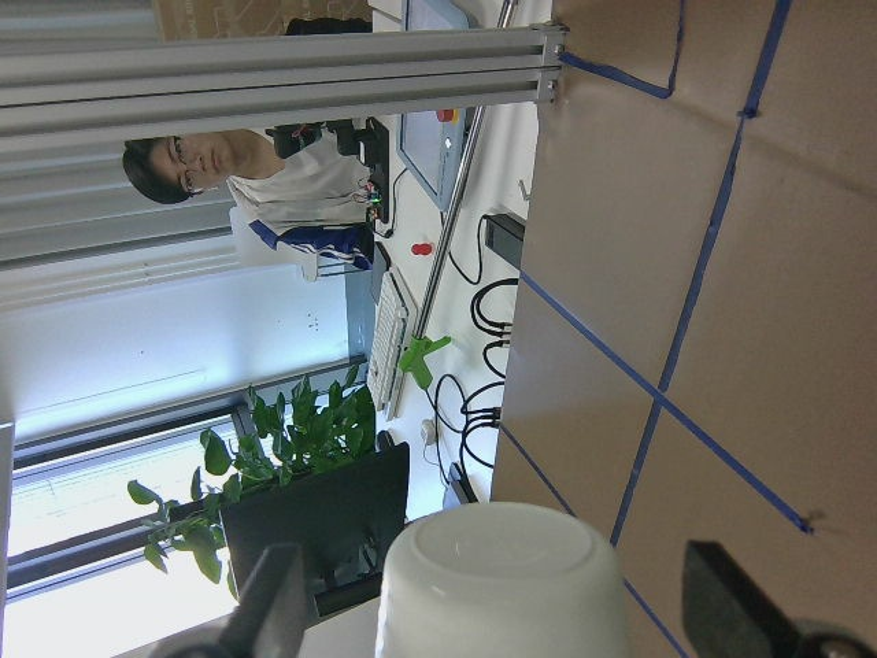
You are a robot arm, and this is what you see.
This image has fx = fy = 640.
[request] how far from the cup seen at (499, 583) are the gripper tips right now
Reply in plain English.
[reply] Straight-line range from the fingertips to the cup seen at (499, 583): 1.1 in.
